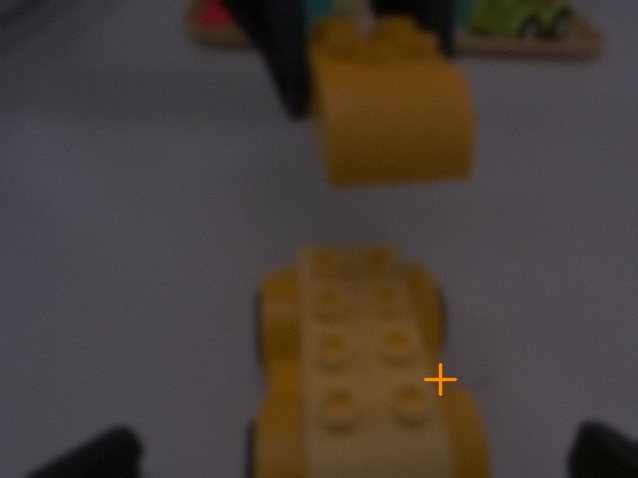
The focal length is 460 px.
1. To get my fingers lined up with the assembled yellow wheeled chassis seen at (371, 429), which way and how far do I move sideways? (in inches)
right by 0.1
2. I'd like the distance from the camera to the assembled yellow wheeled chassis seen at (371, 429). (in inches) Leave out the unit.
3.9
